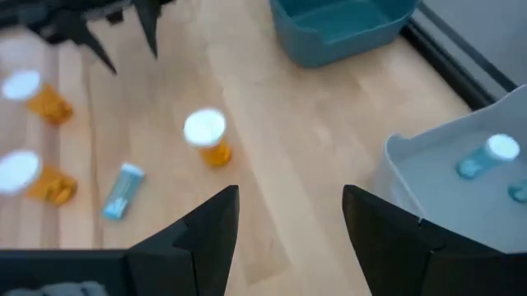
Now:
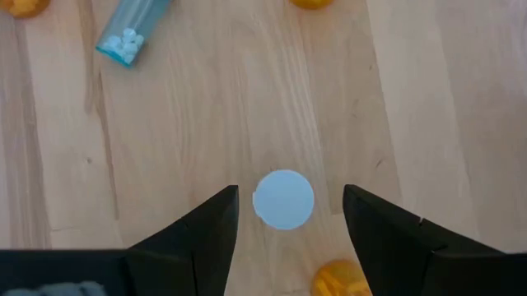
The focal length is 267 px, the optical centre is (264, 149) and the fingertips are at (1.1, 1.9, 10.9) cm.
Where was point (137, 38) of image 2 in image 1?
[124, 201]
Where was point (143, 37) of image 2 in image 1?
[127, 200]
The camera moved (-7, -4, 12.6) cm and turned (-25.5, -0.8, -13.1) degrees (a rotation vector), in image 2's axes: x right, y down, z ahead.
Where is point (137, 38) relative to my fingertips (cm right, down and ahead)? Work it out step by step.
In image 1: (124, 201)
Lens distortion: small
Corrected for the turn = (124, 201) rotated by (25.5, 0.8, 13.1) degrees = (129, 47)
Parallax in y = 47 - 38 = 9 px, too small to triangulate
Estimated depth ≈ 16.8 cm
Right of the camera ≈ -8.1 cm
Down from the camera ≈ -7.1 cm
Offset = (right, down, depth) - fingertips = (-8.1, -7.1, 16.8) - (1.1, 1.9, 10.9) = (-9.2, -9.0, 5.9) cm
Would the fingertips close on that exact spot? no
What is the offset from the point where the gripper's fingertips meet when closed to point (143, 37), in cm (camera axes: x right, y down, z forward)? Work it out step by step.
In image 1: (127, 200)
Lens distortion: small, but there's too little parallax to triangulate reliably
Estimated depth ≈ 17.3 cm
Right of the camera = (x - centre x) · depth / focal length = (143 - 264) · 17.3 / 267 = -7.8 cm
Down from the camera = (y - centre y) · depth / focal length = (37 - 149) · 17.3 / 267 = -7.3 cm
Offset = (right, down, depth) - fingertips = (-7.8, -7.3, 17.3) - (1.1, 1.9, 10.9) = (-8.9, -9.2, 6.4) cm
Would the fingertips close on that exact spot? no
